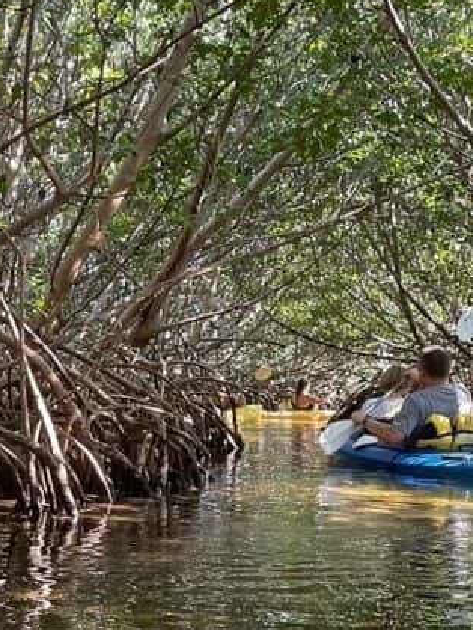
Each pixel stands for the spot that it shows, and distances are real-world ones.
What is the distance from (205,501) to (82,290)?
23.7 ft

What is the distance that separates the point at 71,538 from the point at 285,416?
1843 cm

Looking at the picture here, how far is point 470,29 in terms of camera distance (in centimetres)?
1111

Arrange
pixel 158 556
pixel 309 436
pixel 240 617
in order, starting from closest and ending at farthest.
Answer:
1. pixel 240 617
2. pixel 158 556
3. pixel 309 436

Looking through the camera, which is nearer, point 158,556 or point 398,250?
point 158,556

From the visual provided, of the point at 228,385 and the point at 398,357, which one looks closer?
the point at 228,385

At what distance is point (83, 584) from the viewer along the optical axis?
5172 millimetres

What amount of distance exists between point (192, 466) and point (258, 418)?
13.3 meters

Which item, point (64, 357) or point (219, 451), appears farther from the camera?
point (219, 451)

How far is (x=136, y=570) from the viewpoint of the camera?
551 centimetres

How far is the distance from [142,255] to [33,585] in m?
8.75

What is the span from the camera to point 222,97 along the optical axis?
944 cm

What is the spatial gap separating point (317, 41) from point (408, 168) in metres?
1.53

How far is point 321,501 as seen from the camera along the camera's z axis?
8.71 meters

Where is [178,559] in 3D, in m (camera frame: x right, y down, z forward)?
(-0.27, 1.16, 5.88)

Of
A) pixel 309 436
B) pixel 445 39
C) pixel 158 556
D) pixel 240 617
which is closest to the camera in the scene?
pixel 240 617

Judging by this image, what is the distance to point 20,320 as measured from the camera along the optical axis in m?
6.99

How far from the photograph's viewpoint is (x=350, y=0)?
6.75 m

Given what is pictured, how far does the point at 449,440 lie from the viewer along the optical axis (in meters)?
10.2

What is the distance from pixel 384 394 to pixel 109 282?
363 centimetres

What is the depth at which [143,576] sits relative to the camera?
539cm

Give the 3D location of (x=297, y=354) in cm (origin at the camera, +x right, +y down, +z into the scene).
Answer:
(150, 99, 3121)

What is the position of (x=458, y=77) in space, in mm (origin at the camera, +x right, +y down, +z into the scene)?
(1305, -1393, 7602)
